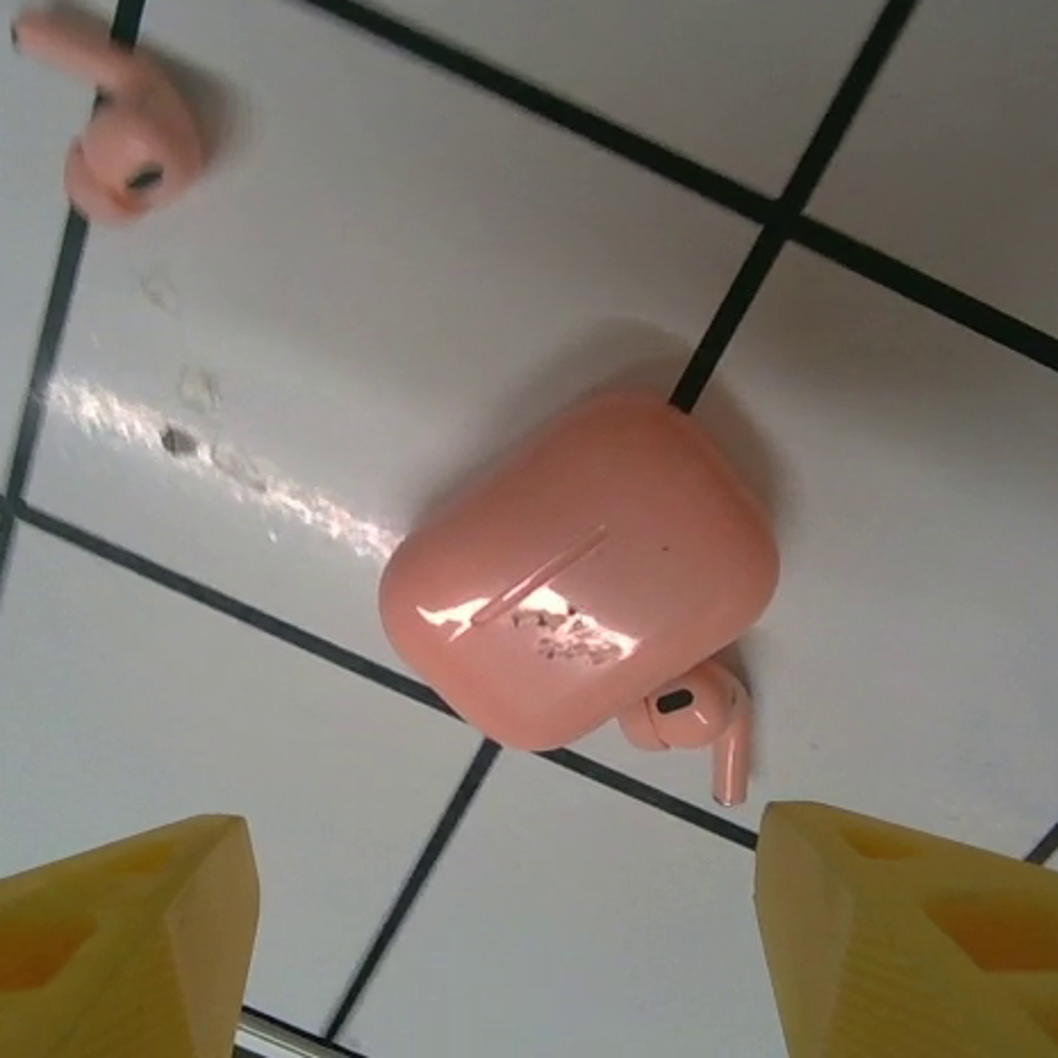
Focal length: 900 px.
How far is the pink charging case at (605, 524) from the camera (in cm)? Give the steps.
Real size ~ 5.9 cm
Edges: (546, 746), (641, 394)
Apparent size = sqrt((641 - 546)**2 + (746 - 394)**2) = 365 px
Distance from the camera = focal length * real size / apparent size = 900 * 5.9 / 365 = 14.5 cm
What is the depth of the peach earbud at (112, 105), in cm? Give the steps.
Real size ~ 3.0 cm
Edges: (83, 22), (149, 208)
Apparent size = sqrt((149 - 83)**2 + (208 - 22)**2) = 197 px
Distance from the camera = focal length * real size / apparent size = 900 * 3.0 / 197 = 13.7 cm
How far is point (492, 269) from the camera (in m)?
0.138
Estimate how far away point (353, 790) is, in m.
0.179
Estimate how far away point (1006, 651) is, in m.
0.151
